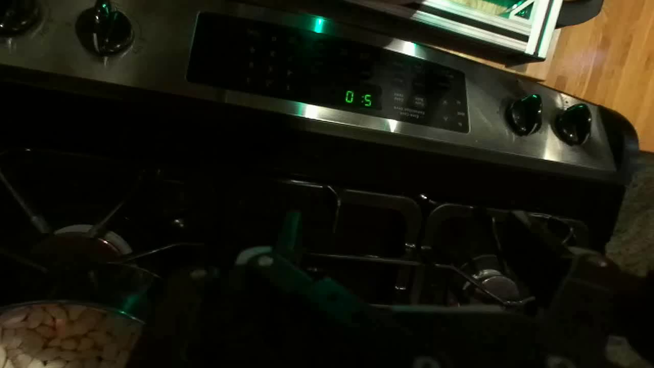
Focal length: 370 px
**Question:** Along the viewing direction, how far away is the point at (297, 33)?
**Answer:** 38.3 centimeters

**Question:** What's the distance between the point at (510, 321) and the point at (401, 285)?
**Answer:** 34.8 centimeters

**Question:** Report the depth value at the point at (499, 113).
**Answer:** 43.5 centimeters

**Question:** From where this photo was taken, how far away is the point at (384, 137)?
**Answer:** 40.0 centimeters

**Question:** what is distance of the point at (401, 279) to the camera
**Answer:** 42.6 centimeters

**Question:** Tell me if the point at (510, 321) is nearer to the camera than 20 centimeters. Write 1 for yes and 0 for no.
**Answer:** 1

